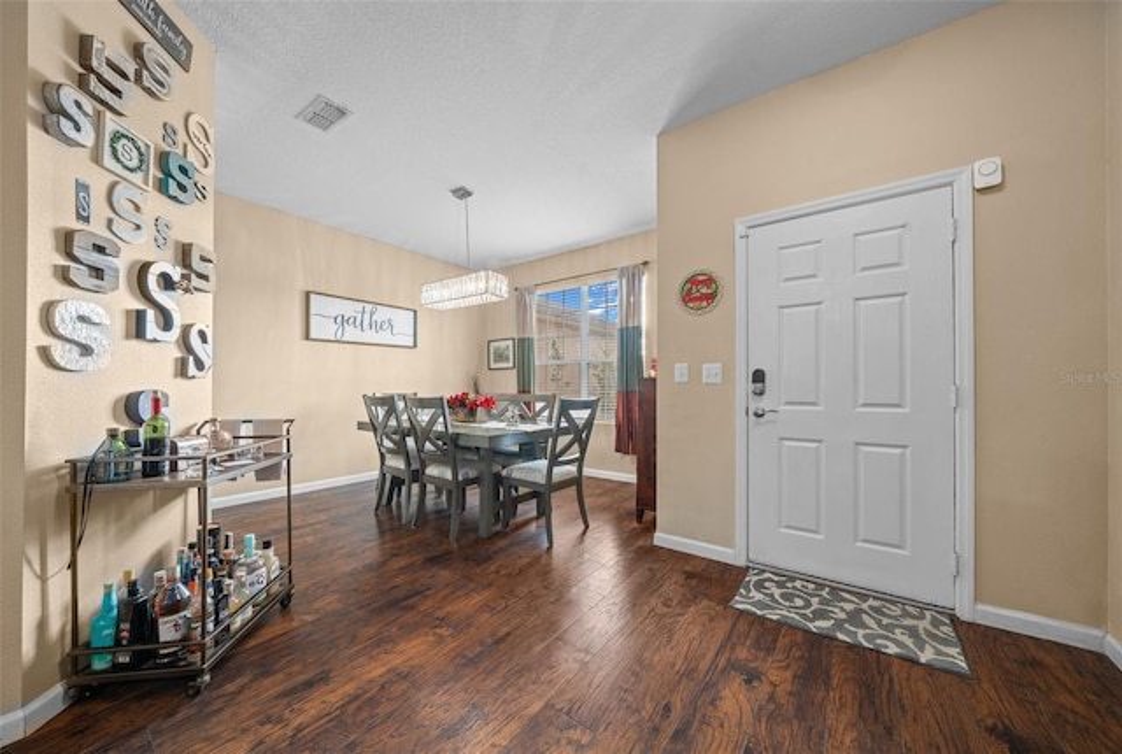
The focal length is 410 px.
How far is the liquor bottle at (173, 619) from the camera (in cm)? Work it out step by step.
Endpoints: (174, 576), (170, 665)
Actual size ≈ 31.3 cm
Size in the image = √((174 - 170)² + (665 - 576)²) = 89 px
Depth = focal length × actual size / size in the image = 410 × 31.3 / 89 = 144.2 cm
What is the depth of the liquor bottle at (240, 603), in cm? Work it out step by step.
Endpoints: (238, 569), (238, 630)
Actual size ≈ 24.4 cm
Size in the image = 630 - 569 = 61 px
Depth = focal length × actual size / size in the image = 410 × 24.4 / 61 = 164.0 cm
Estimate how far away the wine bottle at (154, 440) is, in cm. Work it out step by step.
Endpoints: (156, 391), (155, 477)
Actual size ≈ 30.6 cm
Size in the image = √((156 - 155)² + (477 - 391)²) = 86 px
Depth = focal length × actual size / size in the image = 410 × 30.6 / 86 = 145.9 cm
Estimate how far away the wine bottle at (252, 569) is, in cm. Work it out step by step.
Endpoints: (247, 533), (247, 602)
Actual size ≈ 30.2 cm
Size in the image = 602 - 533 = 69 px
Depth = focal length × actual size / size in the image = 410 × 30.2 / 69 = 179.4 cm
